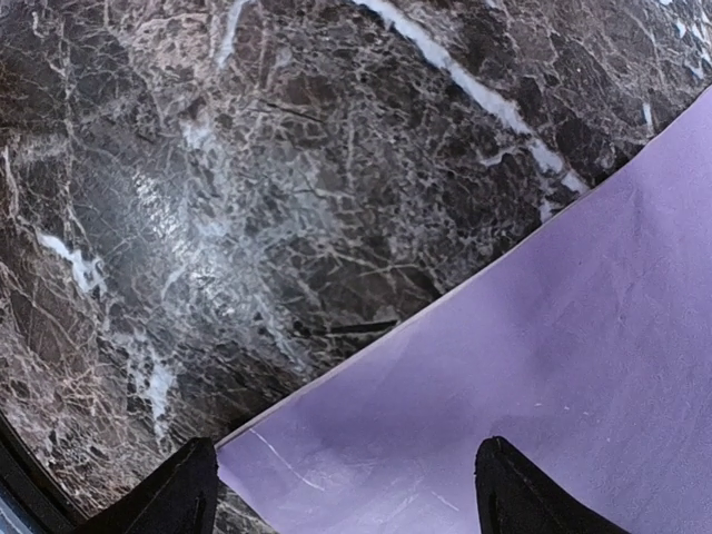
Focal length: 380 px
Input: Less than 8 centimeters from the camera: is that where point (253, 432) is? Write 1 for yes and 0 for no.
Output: 0
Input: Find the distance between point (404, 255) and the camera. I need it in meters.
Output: Roughly 0.096 meters from the viewpoint.
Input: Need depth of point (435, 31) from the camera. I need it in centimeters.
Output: It's about 8.6 centimeters away.
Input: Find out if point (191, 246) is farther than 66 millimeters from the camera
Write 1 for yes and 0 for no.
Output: 1
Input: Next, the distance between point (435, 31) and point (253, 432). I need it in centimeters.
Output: Close to 12.4 centimeters.
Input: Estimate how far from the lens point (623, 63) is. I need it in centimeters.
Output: Looks like 8.6 centimeters.
